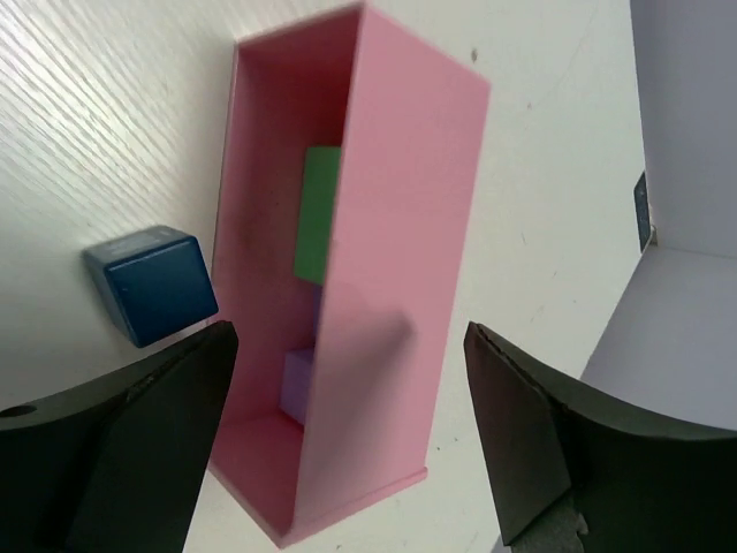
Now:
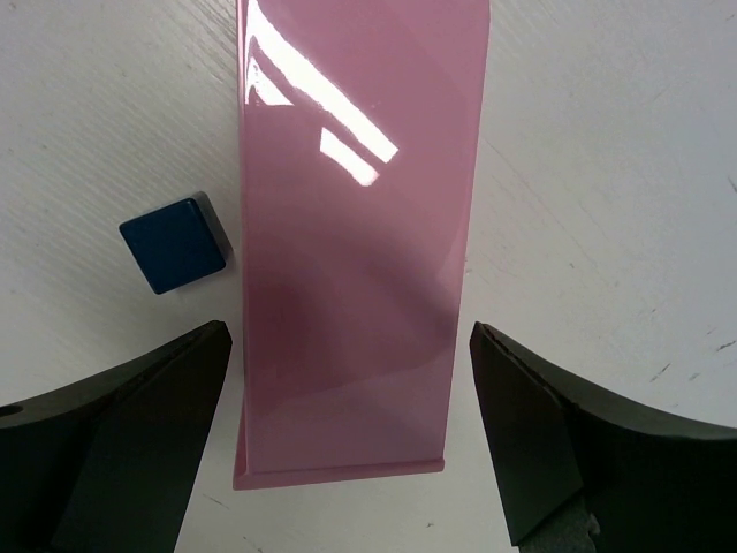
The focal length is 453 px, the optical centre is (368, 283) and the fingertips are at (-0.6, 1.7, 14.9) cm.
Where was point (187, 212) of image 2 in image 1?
[187, 255]
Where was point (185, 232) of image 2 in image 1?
[183, 277]
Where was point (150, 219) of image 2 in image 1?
[147, 261]
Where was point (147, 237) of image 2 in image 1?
[141, 282]
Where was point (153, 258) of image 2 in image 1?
[143, 306]
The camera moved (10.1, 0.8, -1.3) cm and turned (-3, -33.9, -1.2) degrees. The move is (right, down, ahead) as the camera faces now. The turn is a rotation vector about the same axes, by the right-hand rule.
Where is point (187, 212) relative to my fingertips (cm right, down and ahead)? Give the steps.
In image 1: (187, 255)
Lens distortion: small
With the camera's turn undone = (187, 255) rotated by (3, 33.9, 1.2) degrees = (466, 232)
Disparity in x = 466 − 187 = 279 px
Pixels from centre = 466 − 368 = 98 px
Depth = (focal length × move right − pixels from centre × move ahead) ÷ disparity = (453 × 10.1 − 98 × (-1.3)) ÷ 279 = (4575.3 − (-127.4)) ÷ 279 = 4702.7 ÷ 279 = 16.9 cm
Right of the camera = (x − centre x) × depth ÷ focal length = (187 − 368) × 16.9 ÷ 453 = -6.8 cm
Down from the camera = (y − centre y) × depth ÷ focal length = (212 − 283) × 16.9 ÷ 453 = -2.6 cm
Offset = (right, down, depth) − fingertips = (-6.8, -2.6, 16.9) − (-0.6, 1.7, 14.9) = (-6.2, -4.3, 2.0) cm
Is that point where the fingertips would close? no
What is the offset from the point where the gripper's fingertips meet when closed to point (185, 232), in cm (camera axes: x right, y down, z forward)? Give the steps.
In image 1: (183, 277)
Lens distortion: small
With the camera's turn undone = (183, 277) rotated by (3, 33.9, 1.2) degrees = (462, 253)
Disparity in x = 462 − 185 = 277 px
Pixels from centre = 462 − 368 = 94 px
Depth = (focal length × move right − pixels from centre × move ahead) ÷ disparity = (453 × 10.1 − 94 × (-1.3)) ÷ 277 = (4575.3 − (-122.2)) ÷ 277 = 4697.5 ÷ 277 = 17.0 cm
Right of the camera = (x − centre x) × depth ÷ focal length = (185 − 368) × 17.0 ÷ 453 = -6.9 cm
Down from the camera = (y − centre y) × depth ÷ focal length = (232 − 283) × 17.0 ÷ 453 = -1.9 cm
Offset = (right, down, depth) − fingertips = (-6.9, -1.9, 17.0) − (-0.6, 1.7, 14.9) = (-6.3, -3.6, 2.1) cm
Is that point where the fingertips would close? no
